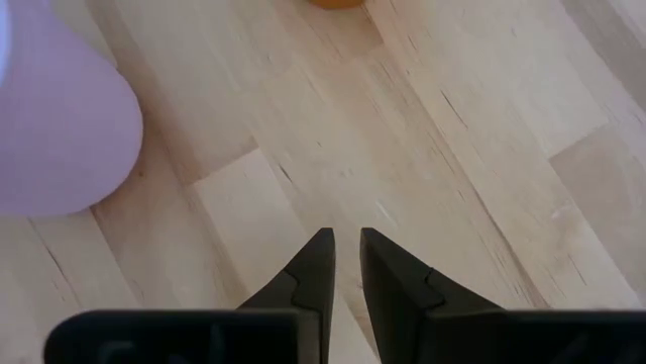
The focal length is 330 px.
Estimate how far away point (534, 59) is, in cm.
19.4
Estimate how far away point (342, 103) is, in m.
0.184
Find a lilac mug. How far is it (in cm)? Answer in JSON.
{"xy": [71, 114], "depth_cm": 11.3}
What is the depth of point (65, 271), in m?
0.165
